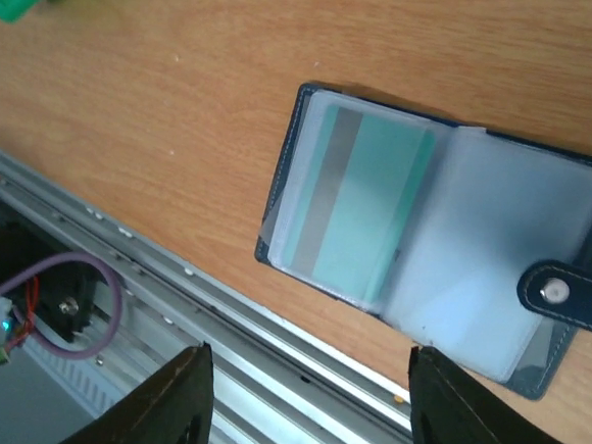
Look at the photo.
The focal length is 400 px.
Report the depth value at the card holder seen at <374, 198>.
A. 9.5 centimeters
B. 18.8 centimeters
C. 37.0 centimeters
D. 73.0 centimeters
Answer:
B.
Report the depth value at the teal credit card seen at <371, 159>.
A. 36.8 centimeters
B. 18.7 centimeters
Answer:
B.
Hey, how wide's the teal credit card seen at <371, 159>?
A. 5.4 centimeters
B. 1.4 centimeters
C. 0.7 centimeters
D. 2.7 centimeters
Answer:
A.
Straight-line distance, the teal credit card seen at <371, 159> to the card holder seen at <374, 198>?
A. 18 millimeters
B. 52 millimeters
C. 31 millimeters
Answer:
A.
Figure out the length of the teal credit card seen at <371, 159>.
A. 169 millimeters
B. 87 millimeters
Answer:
B.
